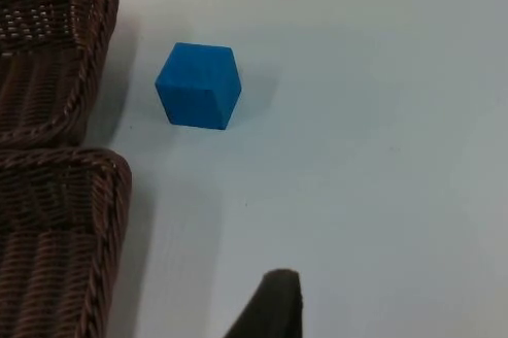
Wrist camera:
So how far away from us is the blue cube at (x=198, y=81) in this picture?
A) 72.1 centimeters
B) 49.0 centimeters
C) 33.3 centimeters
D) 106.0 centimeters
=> B) 49.0 centimeters
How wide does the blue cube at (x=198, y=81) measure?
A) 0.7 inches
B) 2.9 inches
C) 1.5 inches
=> B) 2.9 inches
